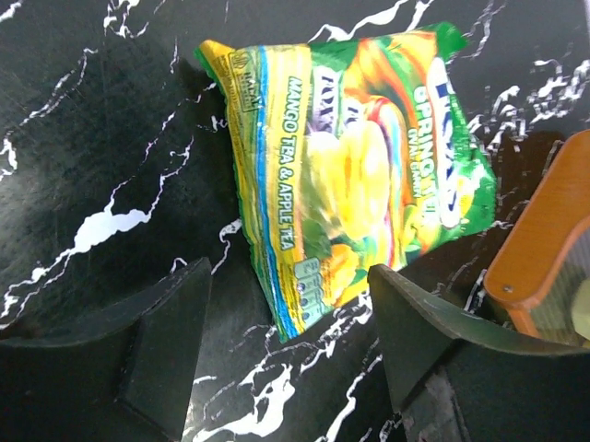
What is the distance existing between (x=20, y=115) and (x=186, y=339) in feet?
0.301

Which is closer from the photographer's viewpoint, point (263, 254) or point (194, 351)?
point (194, 351)

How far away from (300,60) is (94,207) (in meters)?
0.095

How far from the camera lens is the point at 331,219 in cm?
15.6

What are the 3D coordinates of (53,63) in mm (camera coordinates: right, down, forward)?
(-82, -54, 120)

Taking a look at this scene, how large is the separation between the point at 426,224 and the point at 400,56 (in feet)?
0.284

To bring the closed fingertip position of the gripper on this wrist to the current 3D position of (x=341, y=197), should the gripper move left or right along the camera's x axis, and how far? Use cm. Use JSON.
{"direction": "right", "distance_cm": 2.1}

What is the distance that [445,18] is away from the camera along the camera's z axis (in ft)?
0.716

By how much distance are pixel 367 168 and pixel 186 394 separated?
11.3 cm

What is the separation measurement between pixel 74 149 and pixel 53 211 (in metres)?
0.023

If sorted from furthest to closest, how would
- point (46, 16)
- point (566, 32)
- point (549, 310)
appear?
1. point (549, 310)
2. point (566, 32)
3. point (46, 16)

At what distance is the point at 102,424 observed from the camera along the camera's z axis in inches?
2.59

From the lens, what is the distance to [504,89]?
263mm

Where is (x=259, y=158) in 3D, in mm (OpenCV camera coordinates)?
(-14, -25, 138)

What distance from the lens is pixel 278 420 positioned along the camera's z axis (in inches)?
7.63

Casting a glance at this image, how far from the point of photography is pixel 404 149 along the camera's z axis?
171mm

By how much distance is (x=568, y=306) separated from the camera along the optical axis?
361 millimetres

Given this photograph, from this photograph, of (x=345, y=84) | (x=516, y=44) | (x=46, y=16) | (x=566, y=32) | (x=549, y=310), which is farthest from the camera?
(x=549, y=310)

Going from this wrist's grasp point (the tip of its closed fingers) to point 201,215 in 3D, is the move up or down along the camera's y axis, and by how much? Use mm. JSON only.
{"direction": "up", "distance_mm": 23}

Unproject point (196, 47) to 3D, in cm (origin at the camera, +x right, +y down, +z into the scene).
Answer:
(-3.8, -6.7, 13.5)

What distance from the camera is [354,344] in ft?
0.711

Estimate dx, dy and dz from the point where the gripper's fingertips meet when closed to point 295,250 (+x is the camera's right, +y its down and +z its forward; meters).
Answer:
(0.002, -0.008, 0.003)

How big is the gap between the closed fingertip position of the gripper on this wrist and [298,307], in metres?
0.023

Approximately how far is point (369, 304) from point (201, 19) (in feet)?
0.565

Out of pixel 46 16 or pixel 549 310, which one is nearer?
pixel 46 16

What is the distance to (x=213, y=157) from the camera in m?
0.154

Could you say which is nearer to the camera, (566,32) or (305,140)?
(305,140)
